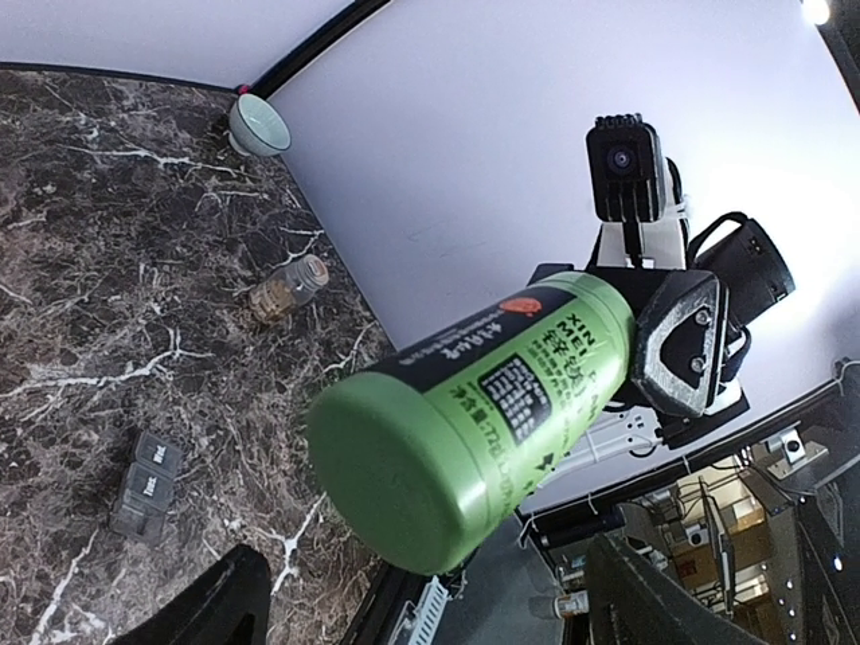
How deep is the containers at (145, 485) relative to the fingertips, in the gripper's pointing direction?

about 0.154 meters

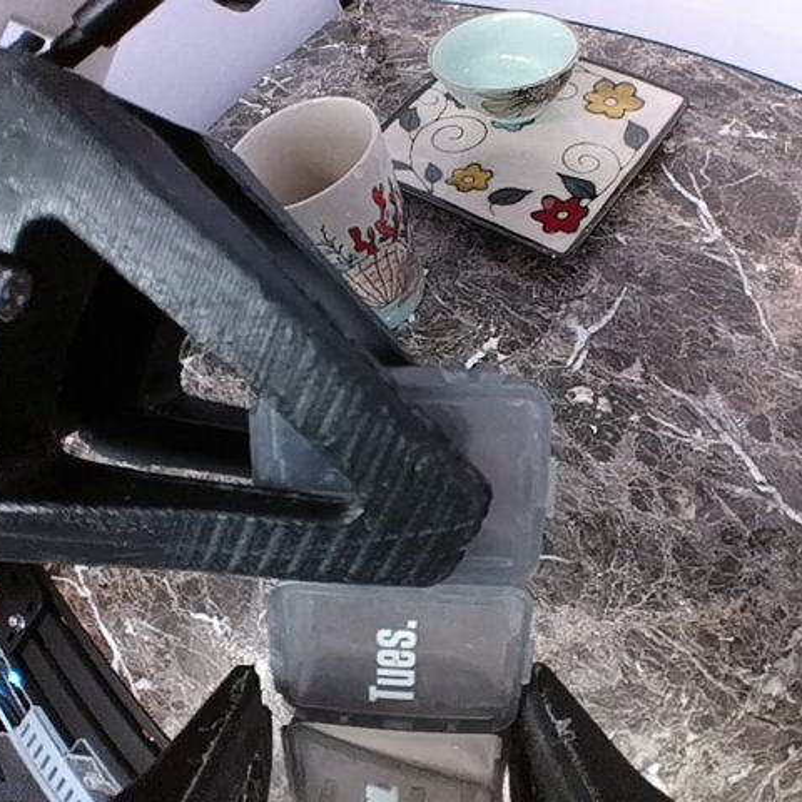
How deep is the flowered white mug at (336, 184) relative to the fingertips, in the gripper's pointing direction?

about 0.219 meters

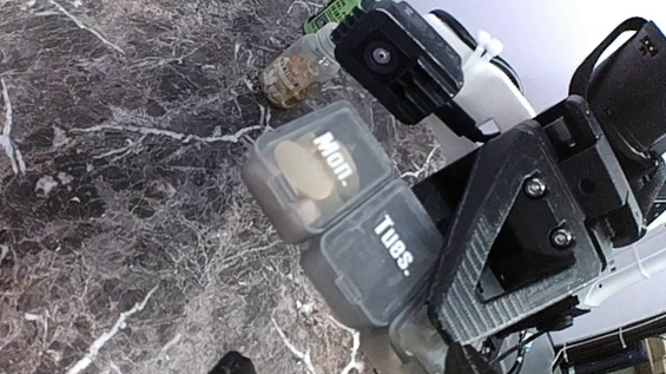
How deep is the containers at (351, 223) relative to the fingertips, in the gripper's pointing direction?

about 0.025 meters

